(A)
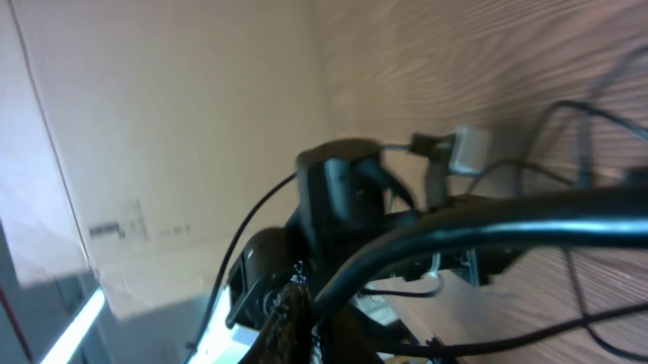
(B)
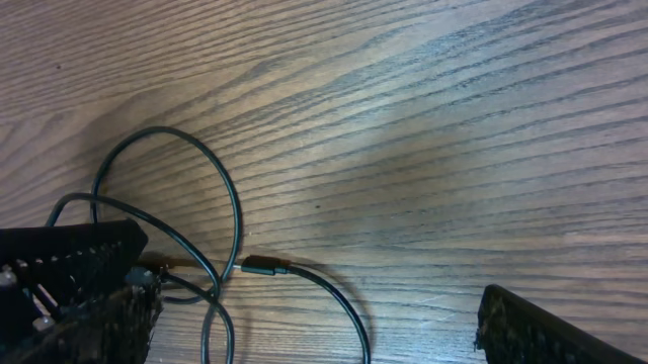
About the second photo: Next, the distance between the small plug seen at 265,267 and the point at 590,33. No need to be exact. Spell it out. twenty-one centimetres
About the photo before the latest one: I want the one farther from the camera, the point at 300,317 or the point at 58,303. the point at 58,303
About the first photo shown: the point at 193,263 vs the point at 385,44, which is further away the point at 193,263
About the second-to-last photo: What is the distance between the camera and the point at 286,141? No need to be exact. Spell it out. ninety-two centimetres
